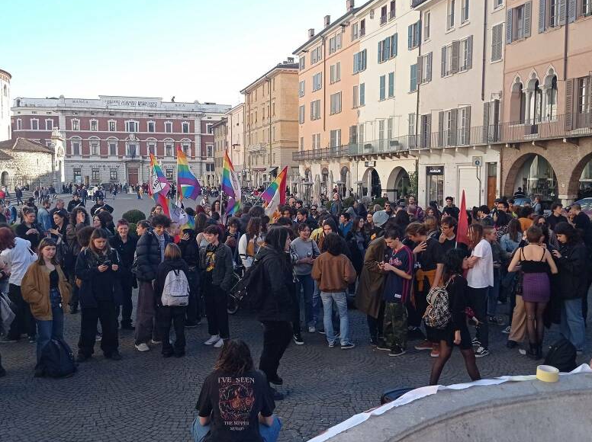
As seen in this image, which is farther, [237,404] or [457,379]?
[457,379]

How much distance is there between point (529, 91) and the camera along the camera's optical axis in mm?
25964

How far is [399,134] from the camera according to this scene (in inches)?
1465

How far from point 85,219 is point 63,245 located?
4.95 feet

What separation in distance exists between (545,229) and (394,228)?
250 cm

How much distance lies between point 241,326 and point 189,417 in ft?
12.5

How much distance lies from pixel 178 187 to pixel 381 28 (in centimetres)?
2787

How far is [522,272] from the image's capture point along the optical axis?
7.71 m

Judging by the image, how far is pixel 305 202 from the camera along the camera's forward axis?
39.0 m

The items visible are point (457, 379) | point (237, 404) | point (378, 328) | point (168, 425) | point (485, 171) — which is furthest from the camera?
point (485, 171)

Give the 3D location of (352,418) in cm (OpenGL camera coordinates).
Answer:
(32, -113, -338)

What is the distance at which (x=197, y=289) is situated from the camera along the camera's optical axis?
9.31 meters

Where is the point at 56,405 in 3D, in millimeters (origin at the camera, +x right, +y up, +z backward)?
(-2543, -1954, -6329)

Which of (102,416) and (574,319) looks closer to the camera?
(102,416)

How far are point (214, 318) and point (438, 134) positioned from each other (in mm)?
26021

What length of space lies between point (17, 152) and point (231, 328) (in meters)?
62.6

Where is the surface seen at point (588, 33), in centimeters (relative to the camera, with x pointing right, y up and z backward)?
(1124, 719, -2267)

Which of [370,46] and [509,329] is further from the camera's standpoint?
[370,46]

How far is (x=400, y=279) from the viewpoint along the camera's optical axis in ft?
26.3

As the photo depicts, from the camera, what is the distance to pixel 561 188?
24.3 meters

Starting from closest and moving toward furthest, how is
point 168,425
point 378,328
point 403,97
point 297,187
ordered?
point 168,425
point 378,328
point 403,97
point 297,187

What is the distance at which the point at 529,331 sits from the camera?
7680 mm

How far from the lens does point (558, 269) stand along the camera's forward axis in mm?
7607
